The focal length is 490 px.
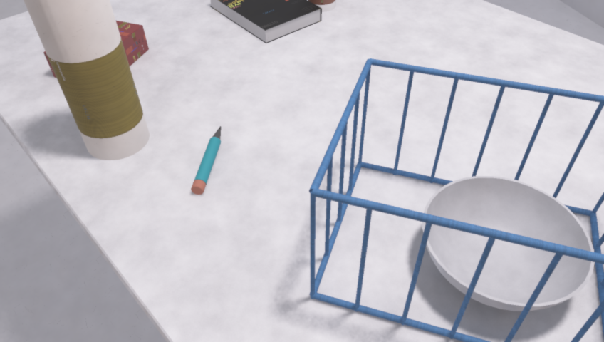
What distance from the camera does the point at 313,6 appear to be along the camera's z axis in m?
0.942

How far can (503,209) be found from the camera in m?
0.571

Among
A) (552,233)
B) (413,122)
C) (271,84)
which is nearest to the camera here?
(552,233)

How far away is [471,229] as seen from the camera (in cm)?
37.2

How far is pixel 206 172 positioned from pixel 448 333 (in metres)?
0.349

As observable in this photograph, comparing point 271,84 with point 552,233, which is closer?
point 552,233

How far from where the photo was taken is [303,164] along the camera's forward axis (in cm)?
66.5

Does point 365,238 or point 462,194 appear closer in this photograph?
point 365,238

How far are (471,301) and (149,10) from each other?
834 mm

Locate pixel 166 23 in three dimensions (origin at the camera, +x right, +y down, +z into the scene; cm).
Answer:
(-26.6, -29.0, 96.0)

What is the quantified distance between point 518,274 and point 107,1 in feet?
1.819

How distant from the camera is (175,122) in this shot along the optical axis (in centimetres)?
73.4

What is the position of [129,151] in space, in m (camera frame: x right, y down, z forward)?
(-0.239, -0.027, 0.677)

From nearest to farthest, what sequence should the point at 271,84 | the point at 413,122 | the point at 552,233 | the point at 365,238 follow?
the point at 365,238
the point at 552,233
the point at 413,122
the point at 271,84

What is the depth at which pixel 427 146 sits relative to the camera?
68.9cm

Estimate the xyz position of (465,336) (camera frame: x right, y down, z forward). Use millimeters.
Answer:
(159, 161, 476)

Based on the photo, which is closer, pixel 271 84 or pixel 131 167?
pixel 131 167

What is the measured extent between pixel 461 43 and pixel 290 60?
316mm

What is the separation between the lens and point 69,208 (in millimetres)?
623

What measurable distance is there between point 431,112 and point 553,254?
28.9cm

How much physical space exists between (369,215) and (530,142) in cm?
26.1

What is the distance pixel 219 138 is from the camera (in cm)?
68.6

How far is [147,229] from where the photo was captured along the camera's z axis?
1.930 ft
